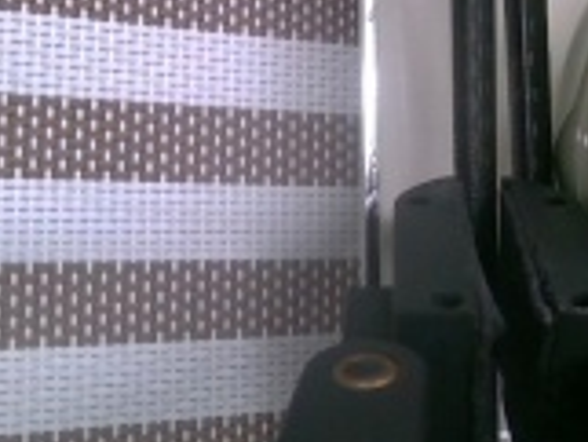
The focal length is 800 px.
How much more depth does the spot at pixel [136, 96] have than the spot at pixel [538, 60] in millimeters? Number only.
21
Find the distance between the spot at pixel [104, 308] and the camera. [millimeters] Number only.
114
distance camera the spot at pixel [410, 49]
[millimeters] Number only.
125
Where along the depth axis is the spot at pixel [378, 27], counting from the camera in millimeters? Number only.
124
Does the spot at pixel [85, 16] sit beyond the 53 mm mark from the camera? Return a boolean.
True
please estimate depth for the spot at pixel [12, 118]
[millimeters] Number only.
112
